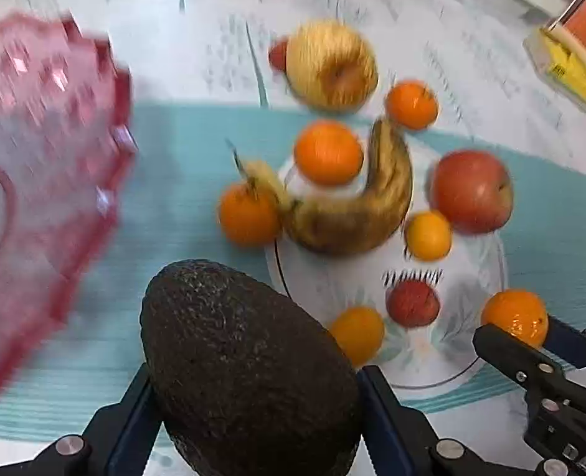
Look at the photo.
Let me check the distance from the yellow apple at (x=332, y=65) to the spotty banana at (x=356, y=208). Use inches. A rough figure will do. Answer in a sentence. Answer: The actual distance between the yellow apple at (x=332, y=65) and the spotty banana at (x=356, y=208) is close to 4 inches.
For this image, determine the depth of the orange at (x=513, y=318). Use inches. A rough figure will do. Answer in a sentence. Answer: The distance between the lens and the orange at (x=513, y=318) is 7 inches.
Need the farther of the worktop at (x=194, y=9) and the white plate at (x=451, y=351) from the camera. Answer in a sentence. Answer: Looking at the worktop at (x=194, y=9) and the white plate at (x=451, y=351), the one further back is the worktop.
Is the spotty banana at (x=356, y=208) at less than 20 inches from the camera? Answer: Yes.
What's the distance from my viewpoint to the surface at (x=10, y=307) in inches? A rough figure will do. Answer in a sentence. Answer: From where the picture was taken, the surface at (x=10, y=307) is about 6 inches away.
